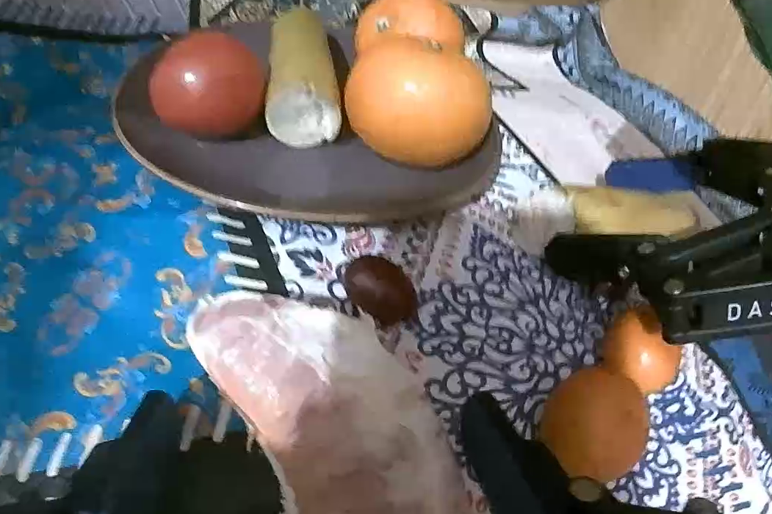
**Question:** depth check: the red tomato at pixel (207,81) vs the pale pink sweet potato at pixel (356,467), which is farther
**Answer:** The red tomato

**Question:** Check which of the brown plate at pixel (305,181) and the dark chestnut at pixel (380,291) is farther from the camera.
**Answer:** The brown plate

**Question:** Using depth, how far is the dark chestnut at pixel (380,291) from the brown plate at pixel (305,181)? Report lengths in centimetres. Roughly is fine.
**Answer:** 6 centimeters

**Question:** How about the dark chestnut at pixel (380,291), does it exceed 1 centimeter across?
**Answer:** Yes

